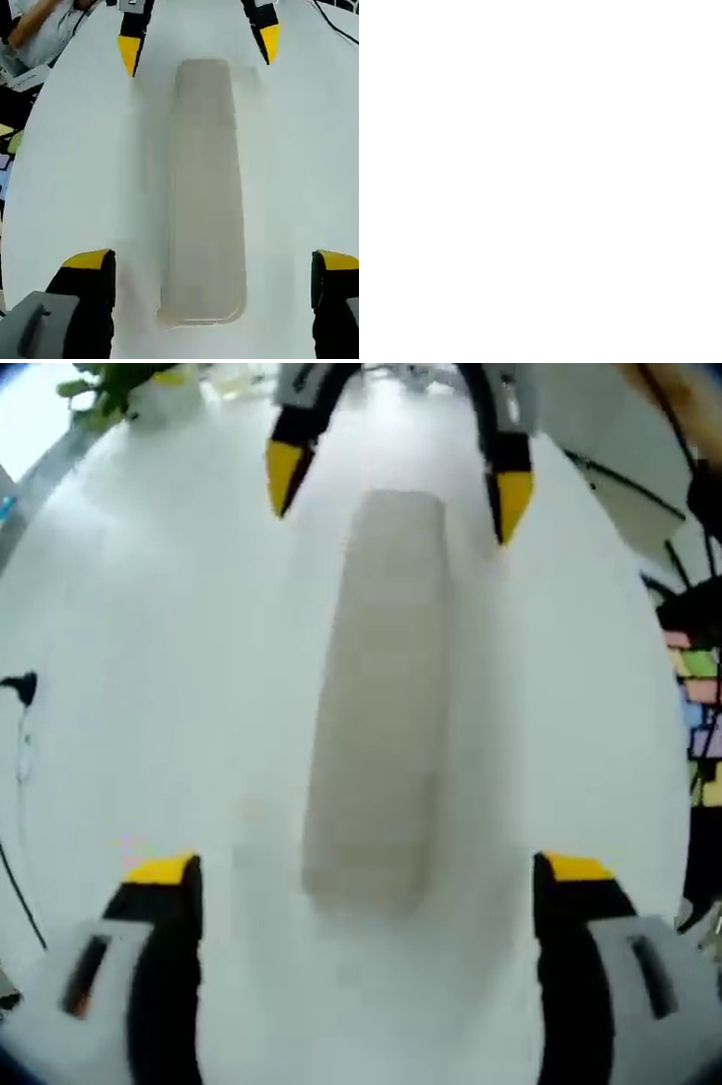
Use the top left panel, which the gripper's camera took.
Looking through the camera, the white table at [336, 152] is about 6.8 inches away.
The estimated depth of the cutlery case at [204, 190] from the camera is 6.7 inches.
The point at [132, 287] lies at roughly 5.9 inches from the camera.
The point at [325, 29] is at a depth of 10.7 inches.
